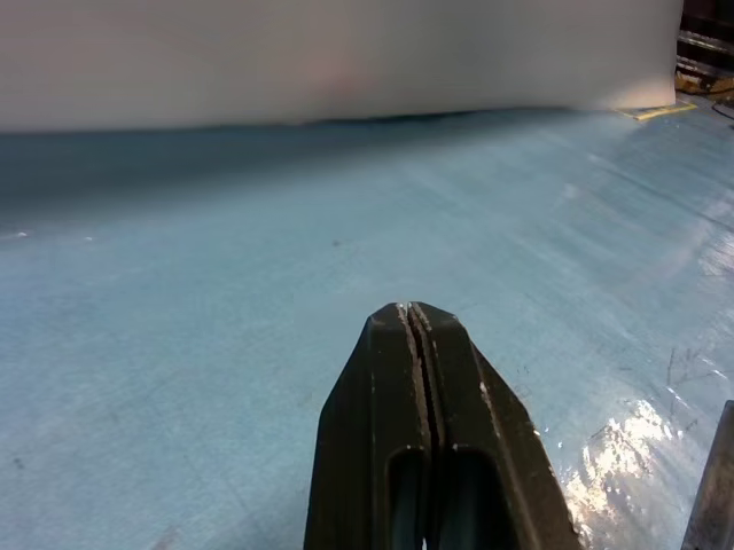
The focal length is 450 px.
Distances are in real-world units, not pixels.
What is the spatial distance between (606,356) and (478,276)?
0.320ft

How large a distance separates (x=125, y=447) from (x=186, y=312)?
0.08 meters

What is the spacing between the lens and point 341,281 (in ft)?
0.96

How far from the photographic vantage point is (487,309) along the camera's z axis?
0.30 metres

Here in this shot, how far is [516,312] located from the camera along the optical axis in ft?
0.99

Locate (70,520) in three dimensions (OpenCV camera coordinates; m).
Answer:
(-0.104, 0.086, 0.158)

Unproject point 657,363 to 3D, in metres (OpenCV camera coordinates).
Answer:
(0.189, 0.055, 0.289)

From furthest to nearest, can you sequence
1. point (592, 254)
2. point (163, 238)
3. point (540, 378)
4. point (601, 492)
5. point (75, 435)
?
point (592, 254)
point (163, 238)
point (540, 378)
point (601, 492)
point (75, 435)

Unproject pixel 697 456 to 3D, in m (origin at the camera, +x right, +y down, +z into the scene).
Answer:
(0.176, 0.095, 0.236)

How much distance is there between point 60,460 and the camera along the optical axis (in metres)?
0.17

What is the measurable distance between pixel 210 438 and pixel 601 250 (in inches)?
14.08

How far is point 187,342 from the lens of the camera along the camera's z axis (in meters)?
0.23

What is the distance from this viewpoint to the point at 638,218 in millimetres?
473

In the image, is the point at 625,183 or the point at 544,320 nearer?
the point at 544,320

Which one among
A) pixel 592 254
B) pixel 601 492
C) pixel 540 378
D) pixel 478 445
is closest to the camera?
pixel 478 445

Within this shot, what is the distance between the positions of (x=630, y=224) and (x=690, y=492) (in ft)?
1.01

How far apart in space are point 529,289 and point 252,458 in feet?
0.74

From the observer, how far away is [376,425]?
2.45 inches

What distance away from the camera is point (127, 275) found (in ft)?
0.84

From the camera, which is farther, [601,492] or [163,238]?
[163,238]

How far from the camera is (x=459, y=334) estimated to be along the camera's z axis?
0.08 m

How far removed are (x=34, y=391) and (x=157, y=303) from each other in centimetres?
7.0

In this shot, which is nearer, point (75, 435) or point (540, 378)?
point (75, 435)
